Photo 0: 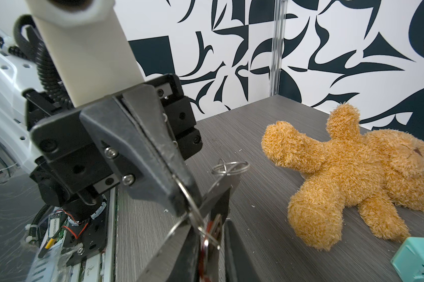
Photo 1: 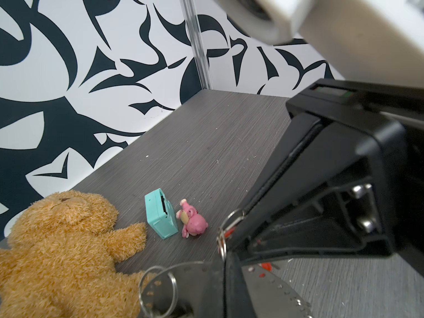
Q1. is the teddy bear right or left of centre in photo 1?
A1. left

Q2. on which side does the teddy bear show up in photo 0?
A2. right

